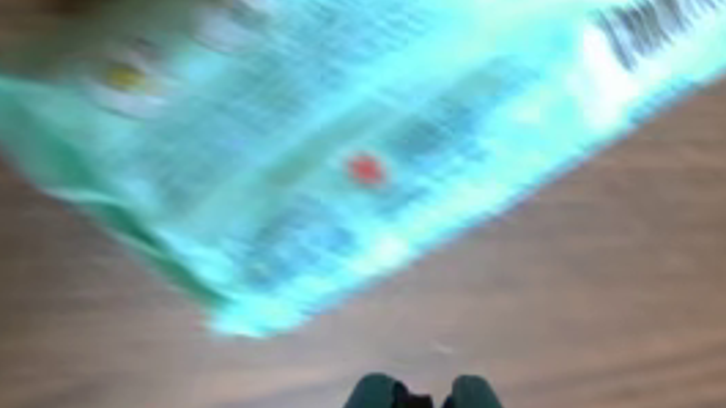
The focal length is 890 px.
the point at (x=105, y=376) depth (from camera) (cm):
22.0
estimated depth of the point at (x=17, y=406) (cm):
22.4
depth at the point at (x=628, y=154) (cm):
19.2
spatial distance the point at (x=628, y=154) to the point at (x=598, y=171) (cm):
0.7
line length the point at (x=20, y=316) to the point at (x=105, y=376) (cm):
2.6
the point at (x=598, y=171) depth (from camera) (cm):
19.4
